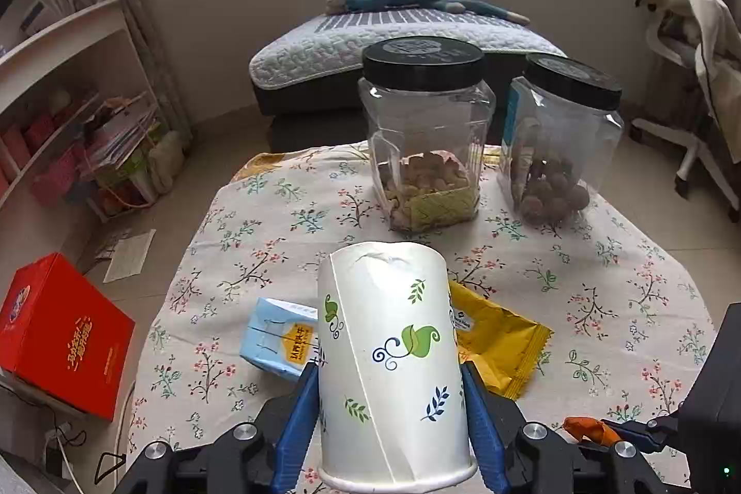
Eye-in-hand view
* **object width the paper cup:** 4cm
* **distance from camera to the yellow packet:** 22cm
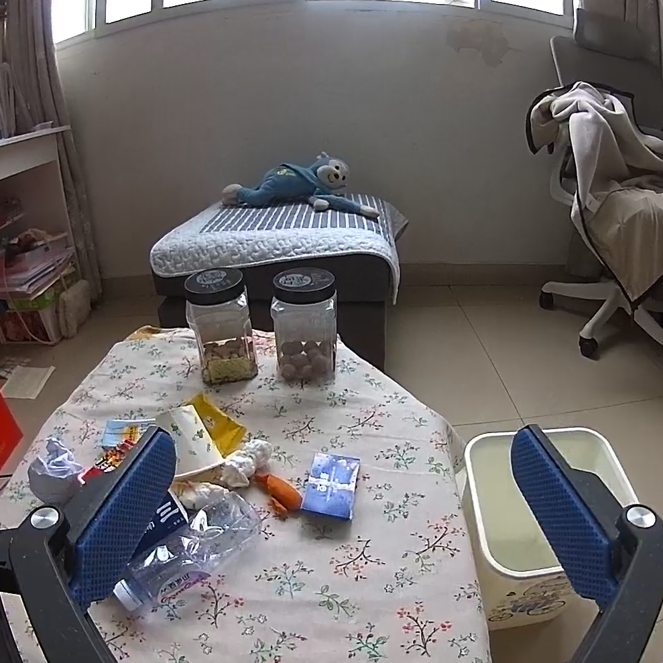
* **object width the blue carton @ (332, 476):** 5cm
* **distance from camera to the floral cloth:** 30cm
